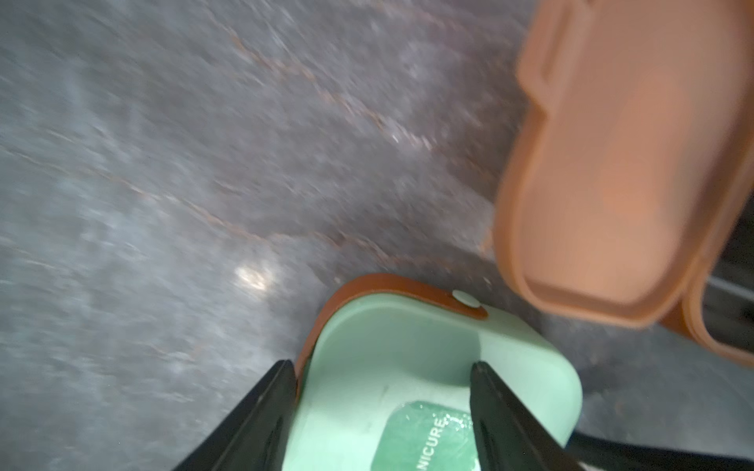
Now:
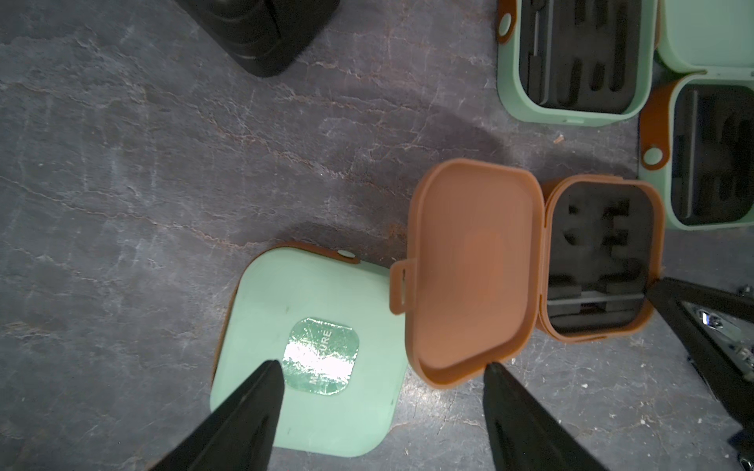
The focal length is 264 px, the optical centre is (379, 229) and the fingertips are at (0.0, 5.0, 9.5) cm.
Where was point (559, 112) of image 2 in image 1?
out of view
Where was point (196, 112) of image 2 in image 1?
[205, 11]
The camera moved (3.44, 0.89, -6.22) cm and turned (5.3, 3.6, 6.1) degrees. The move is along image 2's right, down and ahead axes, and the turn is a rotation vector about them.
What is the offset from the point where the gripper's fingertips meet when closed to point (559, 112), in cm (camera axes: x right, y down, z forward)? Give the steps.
Same point in image 1: out of view, so can't triangulate
Depth by eye ≈ 17.3 cm
Right of the camera ≈ 11.8 cm
Down from the camera ≈ -7.2 cm
Offset = (right, down, depth) - fingertips = (11.8, -7.2, 17.3) - (0.0, 5.0, 9.5) = (11.8, -12.2, 7.8) cm
Between the fingers? no
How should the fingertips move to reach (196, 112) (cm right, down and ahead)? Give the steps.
Same point in image 1: (205, 11)
Lens distortion: small
Corrected for the turn = (205, 11) rotated by (-5.3, -3.6, -6.1) degrees = (172, 60)
Shift in y = 60 - 112 = -52 px
Pixels from centre = 60 - 229 = -169 px
Depth = (focal length * move down - pixels from centre * move ahead) / shift = (264 * 0.89 - (-169) * (-6.22)) / (-52) = (234.96 - 1051.18) / (-52) = -816.22 / (-52) = 15.7 cm
Right of the camera ≈ -10.9 cm
Down from the camera ≈ -6.5 cm
Offset = (right, down, depth) - fingertips = (-10.9, -6.5, 15.7) - (0.0, 5.0, 9.5) = (-10.9, -11.5, 6.2) cm
Between the fingers? no
